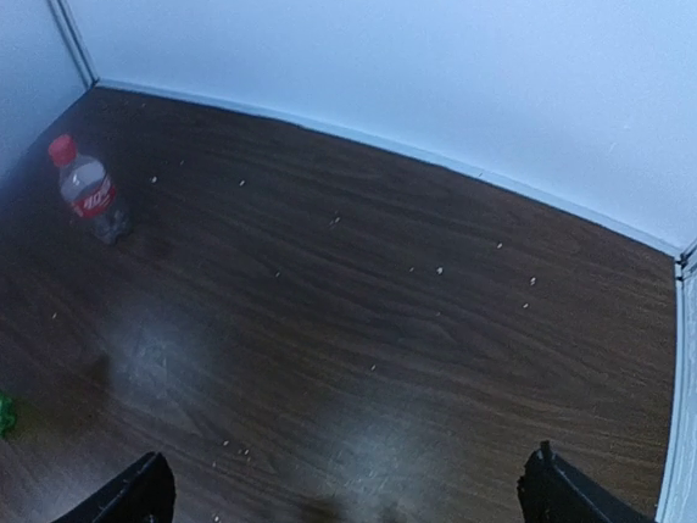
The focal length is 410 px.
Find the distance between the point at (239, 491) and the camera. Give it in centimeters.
33.3 cm

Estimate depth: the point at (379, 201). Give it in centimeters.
52.3 cm

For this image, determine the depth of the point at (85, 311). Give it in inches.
17.0 in

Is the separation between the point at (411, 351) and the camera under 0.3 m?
no

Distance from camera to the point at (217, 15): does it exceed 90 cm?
no

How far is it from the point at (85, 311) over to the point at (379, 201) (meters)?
0.395 m

